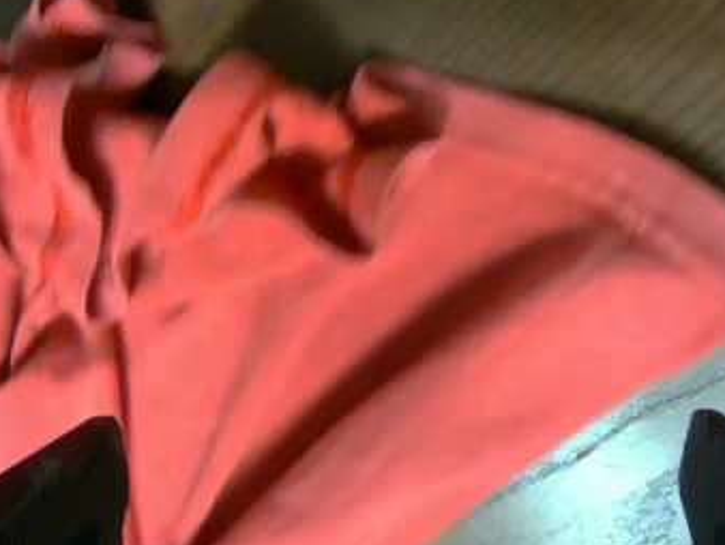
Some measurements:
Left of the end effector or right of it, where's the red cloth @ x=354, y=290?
Hmm, left.
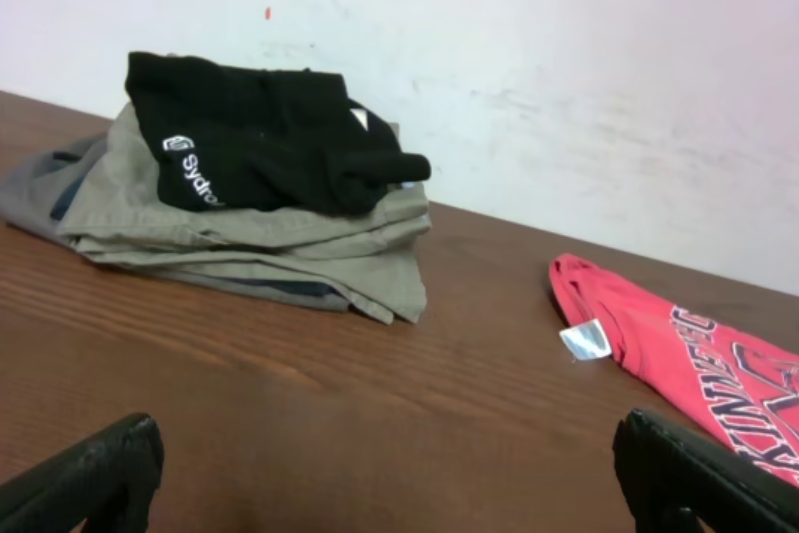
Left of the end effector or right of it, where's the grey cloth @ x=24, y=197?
Hmm, left.
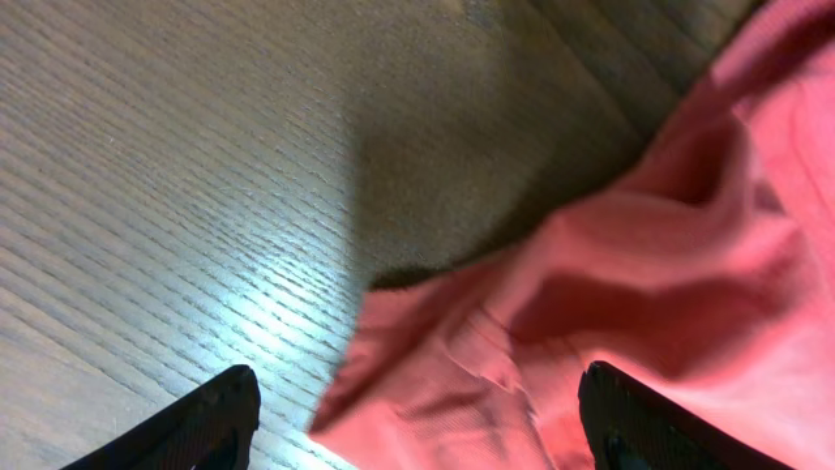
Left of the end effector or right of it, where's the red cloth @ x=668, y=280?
Hmm, right.
